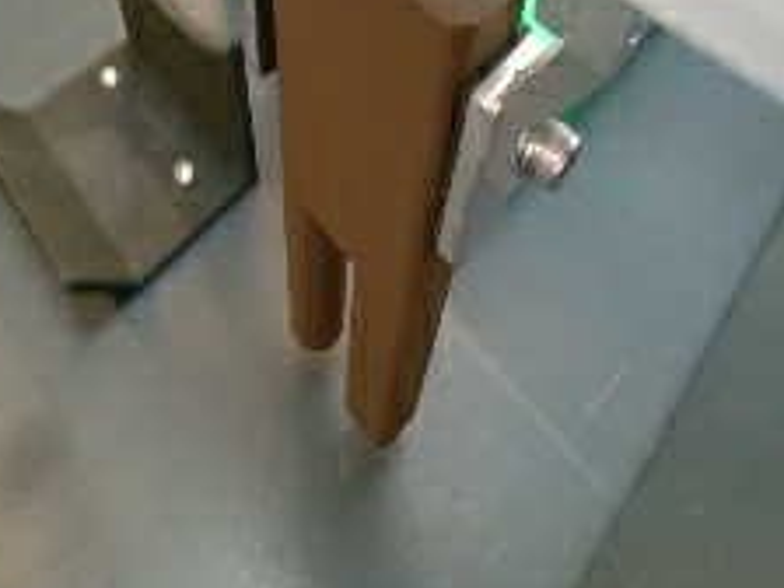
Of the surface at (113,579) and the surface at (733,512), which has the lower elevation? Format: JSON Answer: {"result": "surface at (113,579)"}
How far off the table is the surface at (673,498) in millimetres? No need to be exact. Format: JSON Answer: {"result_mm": 21}
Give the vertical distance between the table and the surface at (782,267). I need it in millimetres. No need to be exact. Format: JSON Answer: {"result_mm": 18}
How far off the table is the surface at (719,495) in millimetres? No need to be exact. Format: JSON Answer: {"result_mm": 31}
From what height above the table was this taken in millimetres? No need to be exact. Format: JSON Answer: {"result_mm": 238}
